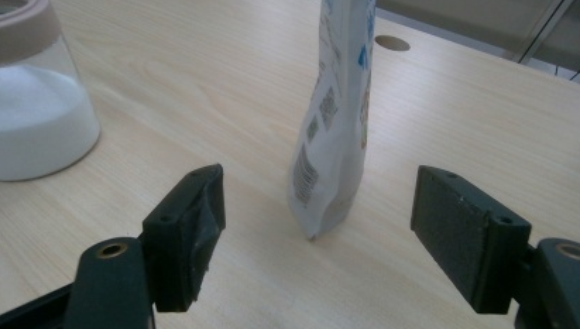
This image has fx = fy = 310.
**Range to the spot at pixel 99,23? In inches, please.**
13.9 inches.

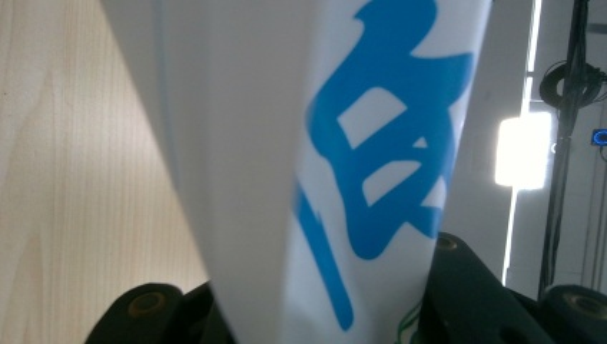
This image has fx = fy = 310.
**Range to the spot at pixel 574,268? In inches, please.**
59.4 inches.

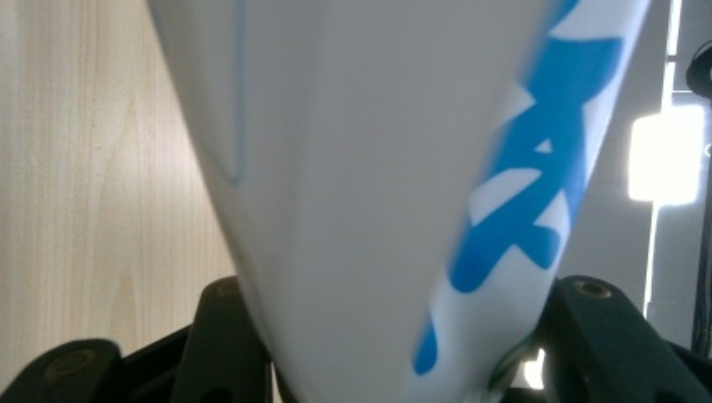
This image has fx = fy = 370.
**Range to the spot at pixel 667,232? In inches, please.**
51.7 inches.

